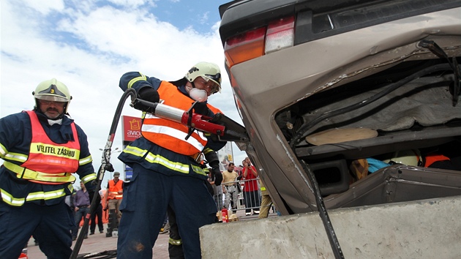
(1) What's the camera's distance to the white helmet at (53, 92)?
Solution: About 11.3 ft
